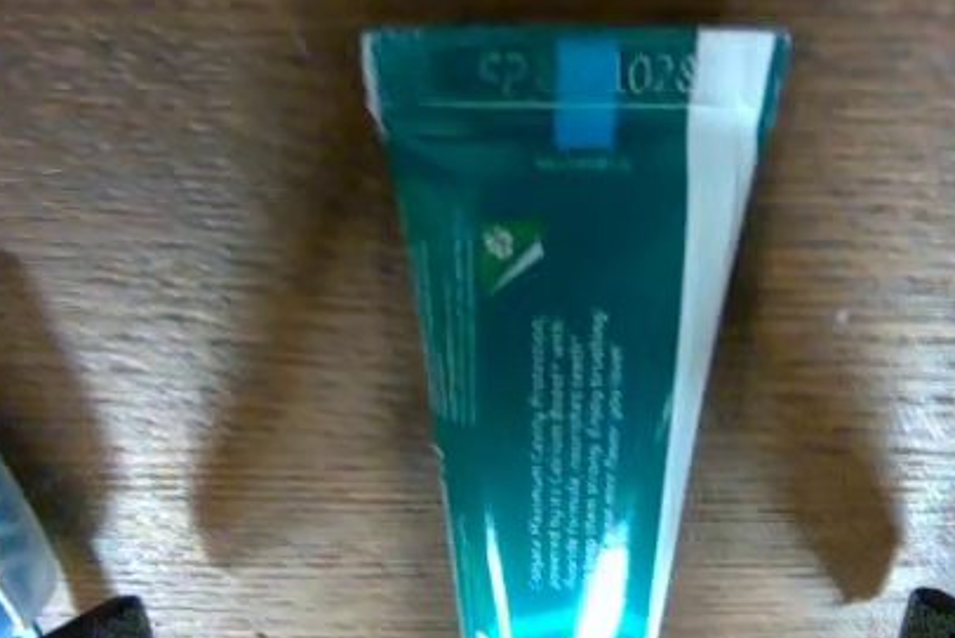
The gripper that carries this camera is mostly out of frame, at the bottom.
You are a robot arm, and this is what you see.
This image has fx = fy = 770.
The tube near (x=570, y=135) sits 6 cm from the gripper's fingertips.
